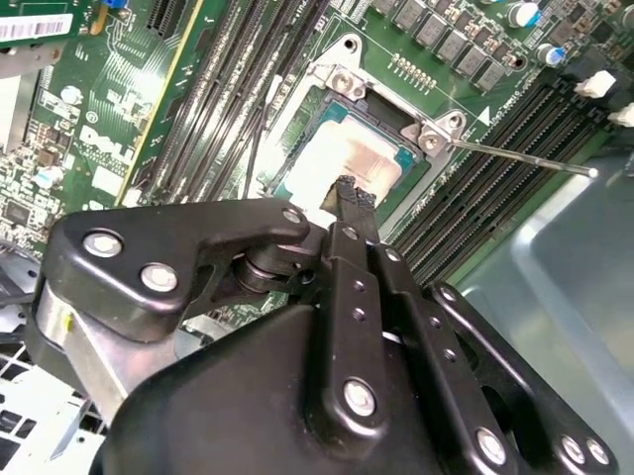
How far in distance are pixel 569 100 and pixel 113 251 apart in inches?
6.81

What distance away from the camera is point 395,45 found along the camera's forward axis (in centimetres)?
15.7

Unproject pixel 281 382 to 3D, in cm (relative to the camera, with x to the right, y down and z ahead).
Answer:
(-0.6, 2.5, 6.6)

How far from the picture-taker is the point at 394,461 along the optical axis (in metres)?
0.063

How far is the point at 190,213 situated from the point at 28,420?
0.216 meters

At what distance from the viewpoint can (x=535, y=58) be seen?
157 millimetres

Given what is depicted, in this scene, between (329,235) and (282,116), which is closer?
(329,235)

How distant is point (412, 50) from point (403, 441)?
14.5 centimetres

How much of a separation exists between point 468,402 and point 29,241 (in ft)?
0.777

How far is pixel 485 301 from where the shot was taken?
0.196 m

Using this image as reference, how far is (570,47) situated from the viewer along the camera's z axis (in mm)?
155

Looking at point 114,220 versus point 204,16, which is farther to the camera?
point 204,16

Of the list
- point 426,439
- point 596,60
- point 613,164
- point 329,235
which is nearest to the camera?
point 426,439

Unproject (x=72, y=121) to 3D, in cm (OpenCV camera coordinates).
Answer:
(-11.2, -5.3, 17.9)

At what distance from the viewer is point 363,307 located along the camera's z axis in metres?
0.085

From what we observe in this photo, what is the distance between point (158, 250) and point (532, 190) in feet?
0.566

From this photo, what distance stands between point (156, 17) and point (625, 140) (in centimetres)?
19.9

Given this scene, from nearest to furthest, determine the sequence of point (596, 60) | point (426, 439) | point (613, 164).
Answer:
point (426, 439) → point (596, 60) → point (613, 164)

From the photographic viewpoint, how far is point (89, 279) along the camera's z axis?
0.064 meters

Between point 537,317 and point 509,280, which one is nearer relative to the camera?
point 537,317

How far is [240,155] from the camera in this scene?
0.182m

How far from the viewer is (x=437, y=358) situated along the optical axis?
8.1cm

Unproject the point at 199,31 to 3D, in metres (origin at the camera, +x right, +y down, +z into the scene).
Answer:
(-0.041, -0.072, 0.137)
